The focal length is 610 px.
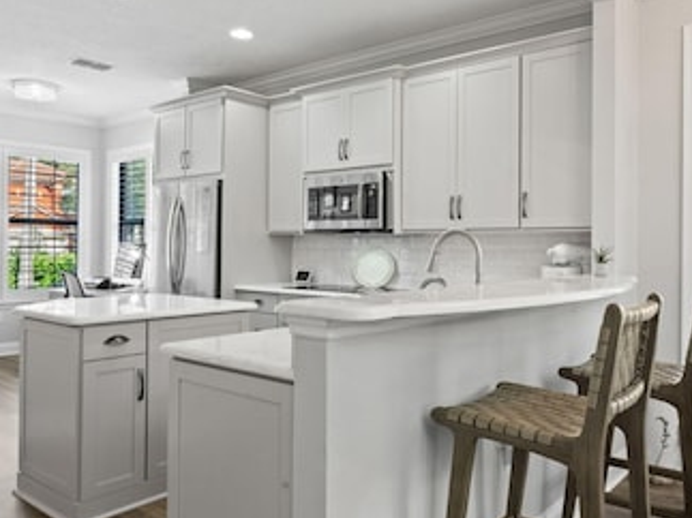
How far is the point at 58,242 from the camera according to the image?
7.70m

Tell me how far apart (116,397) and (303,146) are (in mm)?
2629

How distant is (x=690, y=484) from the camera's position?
200cm

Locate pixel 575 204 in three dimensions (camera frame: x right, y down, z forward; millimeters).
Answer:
(1350, -321, 3435)

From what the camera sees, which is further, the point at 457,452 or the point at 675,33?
the point at 675,33

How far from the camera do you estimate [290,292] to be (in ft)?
15.3

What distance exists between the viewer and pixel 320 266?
5286 millimetres

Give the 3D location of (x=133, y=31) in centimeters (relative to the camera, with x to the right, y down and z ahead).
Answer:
(-149, -164, 453)

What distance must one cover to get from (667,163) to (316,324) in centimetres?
253

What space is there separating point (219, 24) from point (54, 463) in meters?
2.93

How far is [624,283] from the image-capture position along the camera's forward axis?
2225 millimetres

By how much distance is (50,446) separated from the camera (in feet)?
9.72

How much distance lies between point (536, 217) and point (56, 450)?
9.08 feet

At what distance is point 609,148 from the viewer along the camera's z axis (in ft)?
9.85

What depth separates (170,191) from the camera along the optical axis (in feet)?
18.1

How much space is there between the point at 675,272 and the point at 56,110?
679cm

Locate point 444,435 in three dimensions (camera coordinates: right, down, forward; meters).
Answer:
(0.31, 0.54, 1.87)

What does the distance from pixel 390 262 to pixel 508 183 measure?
1.27 metres

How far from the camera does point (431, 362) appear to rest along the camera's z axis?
70.1 inches

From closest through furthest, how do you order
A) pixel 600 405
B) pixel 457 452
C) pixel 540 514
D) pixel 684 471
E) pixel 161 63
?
pixel 600 405
pixel 457 452
pixel 684 471
pixel 540 514
pixel 161 63

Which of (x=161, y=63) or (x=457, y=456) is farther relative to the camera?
(x=161, y=63)

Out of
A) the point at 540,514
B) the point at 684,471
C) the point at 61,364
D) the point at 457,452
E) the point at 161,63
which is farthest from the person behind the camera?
the point at 161,63

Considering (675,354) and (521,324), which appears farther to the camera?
(675,354)
